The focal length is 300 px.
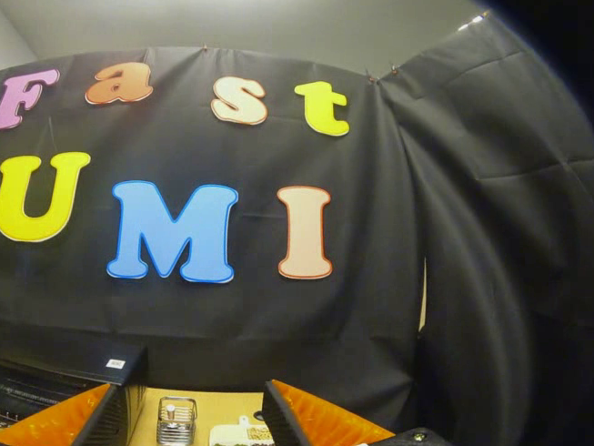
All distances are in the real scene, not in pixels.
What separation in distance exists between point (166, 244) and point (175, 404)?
442 mm

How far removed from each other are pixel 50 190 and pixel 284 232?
0.683 metres

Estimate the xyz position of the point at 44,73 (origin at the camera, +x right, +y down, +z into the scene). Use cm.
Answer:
(-84.3, -73.6, 66.6)

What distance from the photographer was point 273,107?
3.016 feet

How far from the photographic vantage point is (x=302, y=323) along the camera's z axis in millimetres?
756

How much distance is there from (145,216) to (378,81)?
116.0 centimetres

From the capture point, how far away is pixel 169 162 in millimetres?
739

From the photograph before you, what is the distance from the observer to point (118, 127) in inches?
28.19

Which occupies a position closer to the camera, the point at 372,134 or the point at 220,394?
the point at 220,394

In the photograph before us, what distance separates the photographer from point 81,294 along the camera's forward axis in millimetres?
567

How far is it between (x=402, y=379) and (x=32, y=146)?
1.434m

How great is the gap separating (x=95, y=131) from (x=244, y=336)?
0.809 m

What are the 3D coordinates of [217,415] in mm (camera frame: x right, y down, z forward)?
(-141, 491, 509)

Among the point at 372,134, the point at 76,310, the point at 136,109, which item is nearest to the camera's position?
the point at 76,310

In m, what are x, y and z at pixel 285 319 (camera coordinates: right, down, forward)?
(-0.021, 0.289, 0.743)

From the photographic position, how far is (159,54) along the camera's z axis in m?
0.858

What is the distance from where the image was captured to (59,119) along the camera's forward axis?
25.80 inches

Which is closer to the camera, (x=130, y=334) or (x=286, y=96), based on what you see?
(x=130, y=334)

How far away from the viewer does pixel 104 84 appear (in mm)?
744

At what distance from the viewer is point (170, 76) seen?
833 millimetres

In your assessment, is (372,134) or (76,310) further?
(372,134)

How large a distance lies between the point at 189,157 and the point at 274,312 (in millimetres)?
538

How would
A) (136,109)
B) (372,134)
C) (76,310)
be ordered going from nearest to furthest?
(76,310) < (136,109) < (372,134)
